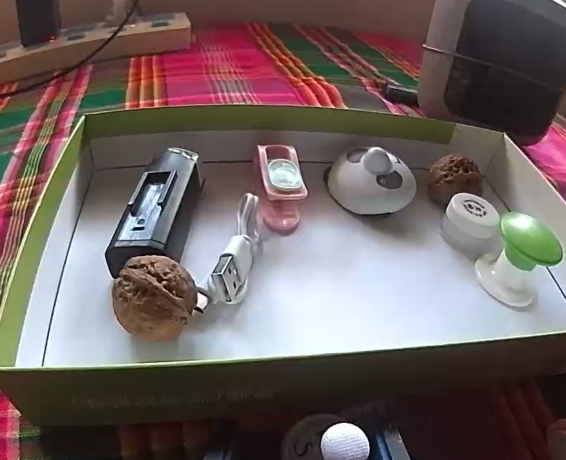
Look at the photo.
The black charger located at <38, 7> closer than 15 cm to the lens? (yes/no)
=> no
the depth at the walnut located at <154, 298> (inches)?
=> Maybe 5.0 in.
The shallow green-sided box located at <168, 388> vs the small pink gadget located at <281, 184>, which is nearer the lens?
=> Closer: the shallow green-sided box
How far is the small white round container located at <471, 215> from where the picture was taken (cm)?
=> Maybe 18.8 cm.
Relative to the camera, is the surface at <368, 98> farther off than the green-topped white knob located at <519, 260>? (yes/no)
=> yes
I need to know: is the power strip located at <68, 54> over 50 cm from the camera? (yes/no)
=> no
